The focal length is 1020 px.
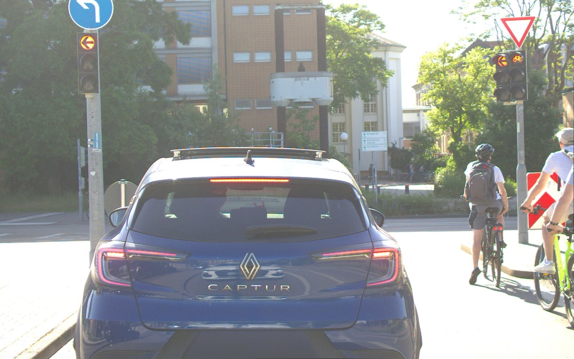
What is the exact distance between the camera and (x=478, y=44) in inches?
2758

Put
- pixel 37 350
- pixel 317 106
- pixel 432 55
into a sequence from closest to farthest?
1. pixel 37 350
2. pixel 317 106
3. pixel 432 55

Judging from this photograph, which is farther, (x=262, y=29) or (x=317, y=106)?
(x=262, y=29)

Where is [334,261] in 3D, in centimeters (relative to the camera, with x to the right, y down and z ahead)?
(23, 41, 489)

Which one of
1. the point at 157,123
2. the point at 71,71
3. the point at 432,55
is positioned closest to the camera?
the point at 71,71

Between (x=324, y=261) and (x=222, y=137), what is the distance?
3620cm

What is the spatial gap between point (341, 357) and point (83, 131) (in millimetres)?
49057

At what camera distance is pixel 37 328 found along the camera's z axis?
28.9 feet

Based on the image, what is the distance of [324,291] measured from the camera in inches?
193

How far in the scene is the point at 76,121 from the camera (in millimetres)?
51356

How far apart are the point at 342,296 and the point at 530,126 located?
34.7 meters

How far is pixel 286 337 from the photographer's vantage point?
16.0ft

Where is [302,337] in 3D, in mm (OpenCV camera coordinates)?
(81, 762, 4867)

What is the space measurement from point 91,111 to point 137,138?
2.86 metres

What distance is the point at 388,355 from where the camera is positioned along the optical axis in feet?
16.0

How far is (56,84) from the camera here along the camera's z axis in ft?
173

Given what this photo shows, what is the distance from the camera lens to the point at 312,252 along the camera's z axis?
4.90 meters

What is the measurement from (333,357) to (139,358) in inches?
36.2

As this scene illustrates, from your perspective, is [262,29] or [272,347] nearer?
[272,347]

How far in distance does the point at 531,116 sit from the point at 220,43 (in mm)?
44322

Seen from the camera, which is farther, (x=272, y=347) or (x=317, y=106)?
(x=317, y=106)

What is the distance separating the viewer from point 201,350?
4.81 metres

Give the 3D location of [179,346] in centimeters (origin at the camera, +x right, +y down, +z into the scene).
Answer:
(-50, 81, 491)
